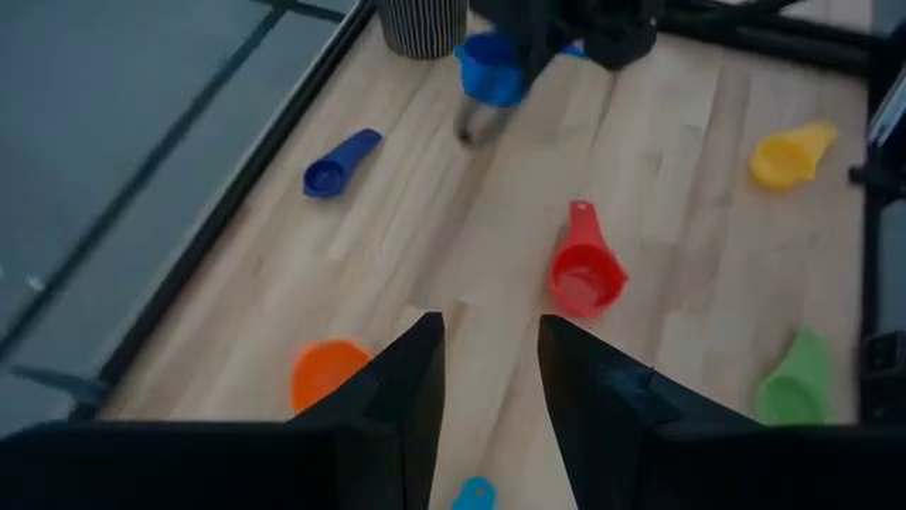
Q: From the gripper's perspective, how far above or below its aim is the orange cup located at (334, 359)?
A: down by 19.4 cm
Q: Estimate how much forward motion is left before the fingertips draw level with the red cup located at (589, 278).
A: 37.6 cm
Q: Is the gripper currently to the right of the red cup located at (589, 278), so that it must move left? Yes or no?
A: no
Q: Horizontal alignment with the orange cup located at (334, 359) requires moving which way, left or right?
A: left
